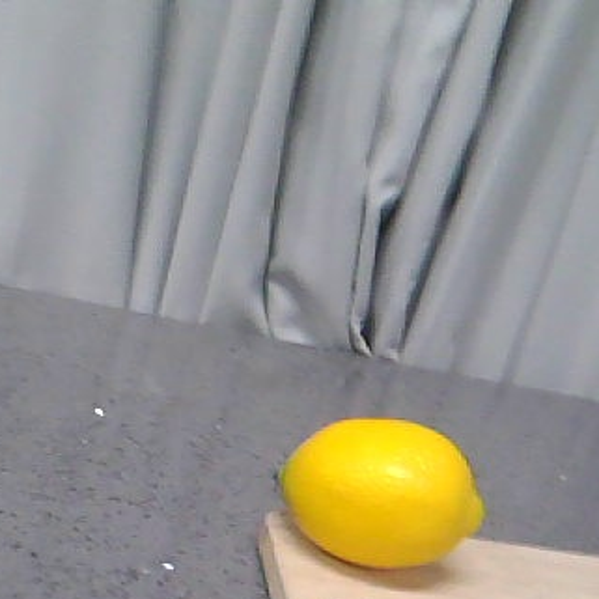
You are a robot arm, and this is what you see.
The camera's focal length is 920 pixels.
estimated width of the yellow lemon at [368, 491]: 8.3 cm
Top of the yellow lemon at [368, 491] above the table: 8.3 cm
